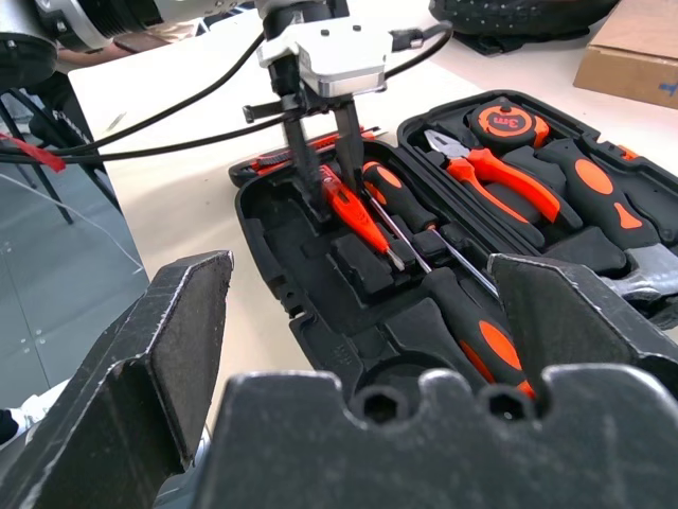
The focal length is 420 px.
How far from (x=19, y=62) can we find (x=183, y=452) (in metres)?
0.298

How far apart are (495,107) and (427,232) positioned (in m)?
0.164

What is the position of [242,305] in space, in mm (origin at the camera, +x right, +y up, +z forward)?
(-63, -36, 288)

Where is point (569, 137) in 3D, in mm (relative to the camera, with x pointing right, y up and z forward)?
(192, 95, 341)

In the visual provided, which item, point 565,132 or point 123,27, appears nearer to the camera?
point 123,27

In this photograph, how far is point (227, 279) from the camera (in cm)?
10.2

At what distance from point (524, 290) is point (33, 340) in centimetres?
144.6

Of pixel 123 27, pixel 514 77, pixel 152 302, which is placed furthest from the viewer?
pixel 514 77

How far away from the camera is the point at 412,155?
0.339 metres

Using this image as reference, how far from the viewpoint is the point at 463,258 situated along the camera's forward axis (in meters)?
0.275

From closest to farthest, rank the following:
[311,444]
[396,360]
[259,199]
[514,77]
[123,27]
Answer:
[311,444] → [396,360] → [123,27] → [259,199] → [514,77]

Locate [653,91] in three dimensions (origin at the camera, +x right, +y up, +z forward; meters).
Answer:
(0.307, 0.156, 0.403)

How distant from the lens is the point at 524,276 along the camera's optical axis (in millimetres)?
86

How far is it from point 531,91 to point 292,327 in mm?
374

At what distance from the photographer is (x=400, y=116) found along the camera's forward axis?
0.426 m

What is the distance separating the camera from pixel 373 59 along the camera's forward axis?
0.216 metres

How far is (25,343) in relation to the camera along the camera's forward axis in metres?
1.189

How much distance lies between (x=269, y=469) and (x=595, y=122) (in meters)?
0.462

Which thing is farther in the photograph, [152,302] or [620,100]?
[620,100]

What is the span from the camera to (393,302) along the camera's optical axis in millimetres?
272

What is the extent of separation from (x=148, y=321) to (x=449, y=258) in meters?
0.243

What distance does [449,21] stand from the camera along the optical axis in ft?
1.670
